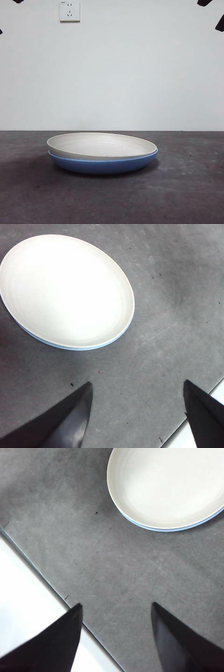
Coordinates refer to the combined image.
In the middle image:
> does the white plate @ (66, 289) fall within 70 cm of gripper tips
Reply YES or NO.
YES.
